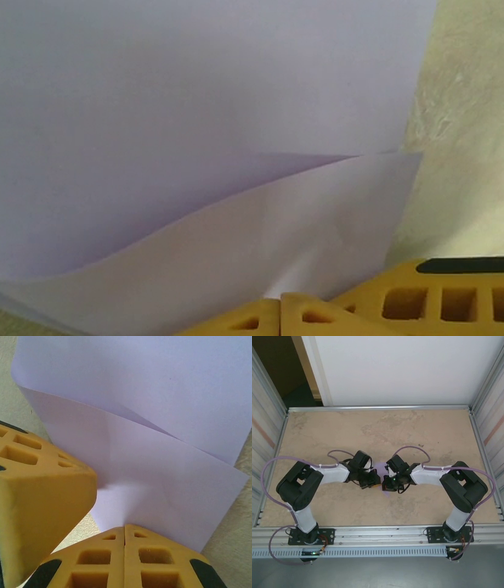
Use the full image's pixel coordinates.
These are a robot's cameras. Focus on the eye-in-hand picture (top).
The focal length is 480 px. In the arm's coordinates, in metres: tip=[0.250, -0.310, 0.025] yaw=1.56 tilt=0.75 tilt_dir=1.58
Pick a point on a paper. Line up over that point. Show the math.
Paper: at (169, 36)
Going straight down, the gripper lands at: (250, 294)
Error right in the picture ~ -0.014 m
Error up in the picture ~ 0.056 m
Picture right, in the arm's axes = (cos(yaw), sin(yaw)) = (cos(1.56), sin(1.56)) = (0.011, 1.000)
Picture up, in the arm's axes = (-sin(yaw), cos(yaw)) = (-1.000, 0.011)
Move = error right * picture right + error up * picture up = -0.014 * (0.011, 1.000) + 0.056 * (-1.000, 0.011) = (-0.056, -0.013) m
Target = tip + move = (0.250, -0.310) + (-0.056, -0.013) = (0.194, -0.323) m
Length of the move = sqrt((-0.056)**2 + (-0.013)**2) = 0.057 m
Lined up already (within 0.02 m)? 0.057 >= 0.02, so no
